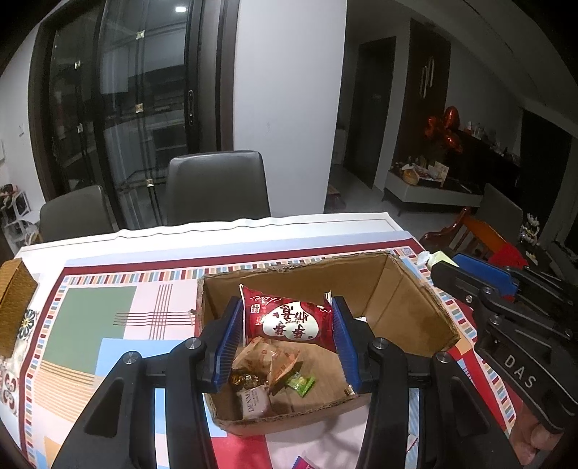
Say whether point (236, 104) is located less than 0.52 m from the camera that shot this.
no

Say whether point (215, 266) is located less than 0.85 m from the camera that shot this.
yes

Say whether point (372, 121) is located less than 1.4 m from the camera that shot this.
no

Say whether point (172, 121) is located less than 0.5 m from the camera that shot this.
no

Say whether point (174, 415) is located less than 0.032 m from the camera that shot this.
no

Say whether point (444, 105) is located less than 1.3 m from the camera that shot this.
no

